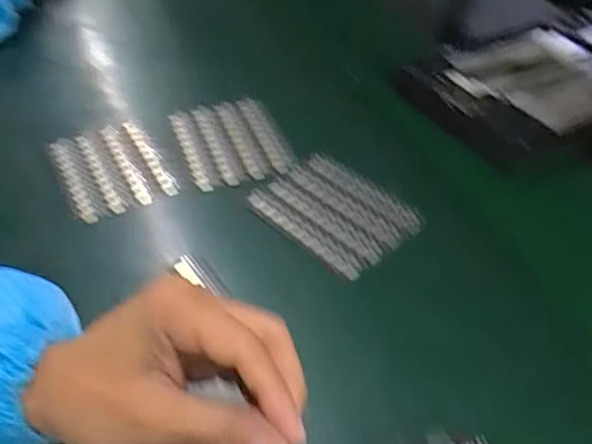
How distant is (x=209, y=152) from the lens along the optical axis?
468 mm

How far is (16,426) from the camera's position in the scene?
9.42 inches

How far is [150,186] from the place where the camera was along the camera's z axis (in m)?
0.44

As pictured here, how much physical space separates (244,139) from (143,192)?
94 millimetres

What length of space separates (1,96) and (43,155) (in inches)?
5.53

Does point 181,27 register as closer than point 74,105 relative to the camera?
No

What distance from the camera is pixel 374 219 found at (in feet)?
1.36

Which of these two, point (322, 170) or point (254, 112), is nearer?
point (322, 170)

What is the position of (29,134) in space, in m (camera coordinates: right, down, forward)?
(-0.224, -0.073, 0.495)

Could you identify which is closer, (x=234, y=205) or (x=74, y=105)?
(x=234, y=205)

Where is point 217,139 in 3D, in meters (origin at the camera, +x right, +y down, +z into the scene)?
(-0.063, -0.067, 0.479)

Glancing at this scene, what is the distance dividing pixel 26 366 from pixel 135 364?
0.160 feet

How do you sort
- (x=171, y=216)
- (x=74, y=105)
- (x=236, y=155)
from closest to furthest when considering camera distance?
(x=171, y=216), (x=236, y=155), (x=74, y=105)

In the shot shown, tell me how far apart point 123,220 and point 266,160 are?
0.12m

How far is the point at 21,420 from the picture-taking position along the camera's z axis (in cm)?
23.9

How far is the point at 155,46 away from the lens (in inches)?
34.75

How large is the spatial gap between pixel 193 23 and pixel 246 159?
18.53 inches

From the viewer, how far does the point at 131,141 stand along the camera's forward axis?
478mm

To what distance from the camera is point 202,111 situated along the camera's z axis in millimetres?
507

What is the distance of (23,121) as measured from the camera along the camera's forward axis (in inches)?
20.33

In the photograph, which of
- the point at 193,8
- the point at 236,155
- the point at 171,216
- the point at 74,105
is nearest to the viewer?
the point at 171,216

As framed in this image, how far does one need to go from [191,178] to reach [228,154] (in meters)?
0.04

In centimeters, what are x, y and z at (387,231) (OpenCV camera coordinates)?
(6.2, 0.6, 40.7)
